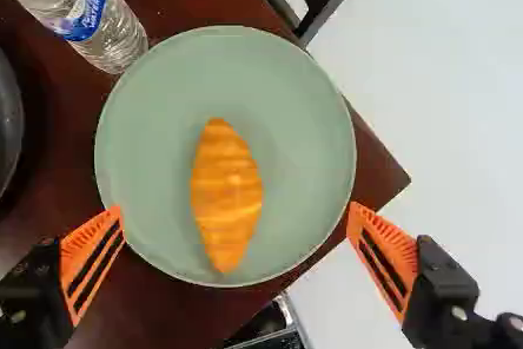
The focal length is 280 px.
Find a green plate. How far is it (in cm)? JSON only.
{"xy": [306, 113], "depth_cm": 28.9}
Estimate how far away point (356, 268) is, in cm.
98.6
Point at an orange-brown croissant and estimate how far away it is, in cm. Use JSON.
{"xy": [226, 195], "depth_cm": 24.8}
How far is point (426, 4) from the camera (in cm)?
105.6
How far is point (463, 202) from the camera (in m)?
1.01
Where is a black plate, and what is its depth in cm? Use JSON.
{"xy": [1, 100], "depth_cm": 28.6}
